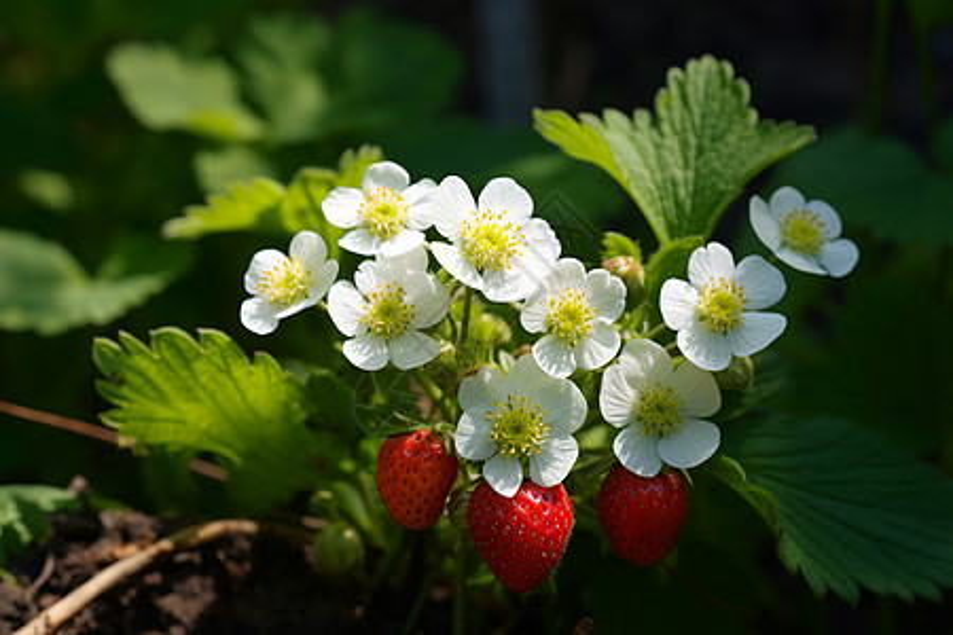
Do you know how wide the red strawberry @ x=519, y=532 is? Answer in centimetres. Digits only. 2.3
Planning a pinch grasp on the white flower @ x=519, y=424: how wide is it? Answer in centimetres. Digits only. 2.7
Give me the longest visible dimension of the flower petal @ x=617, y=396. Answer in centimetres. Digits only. 1.2
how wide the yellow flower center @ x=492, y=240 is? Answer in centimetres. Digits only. 1.3
